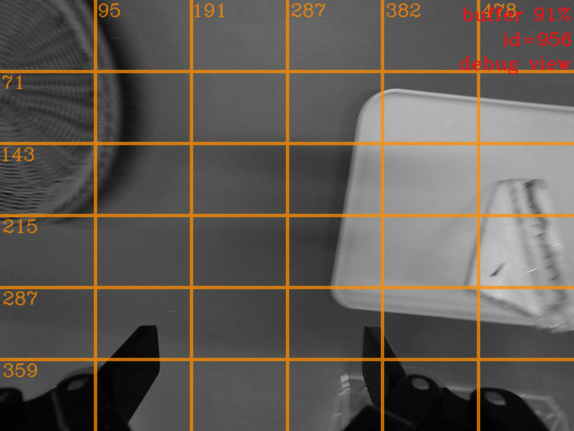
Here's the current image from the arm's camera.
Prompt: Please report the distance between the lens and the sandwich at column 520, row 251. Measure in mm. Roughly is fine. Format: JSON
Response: {"answer_mm": 357}

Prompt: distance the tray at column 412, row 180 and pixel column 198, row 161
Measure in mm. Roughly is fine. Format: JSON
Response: {"answer_mm": 243}

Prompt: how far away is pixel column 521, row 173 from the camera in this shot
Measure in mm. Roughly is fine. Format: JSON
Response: {"answer_mm": 385}

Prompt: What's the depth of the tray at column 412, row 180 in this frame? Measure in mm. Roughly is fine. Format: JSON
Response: {"answer_mm": 393}

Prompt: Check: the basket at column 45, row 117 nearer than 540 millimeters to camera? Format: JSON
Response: {"answer": true}

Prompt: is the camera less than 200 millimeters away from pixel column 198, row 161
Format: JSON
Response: {"answer": false}

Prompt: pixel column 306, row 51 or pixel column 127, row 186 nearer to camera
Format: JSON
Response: {"answer": "pixel column 306, row 51"}

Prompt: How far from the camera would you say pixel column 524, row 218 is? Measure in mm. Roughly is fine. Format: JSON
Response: {"answer_mm": 366}

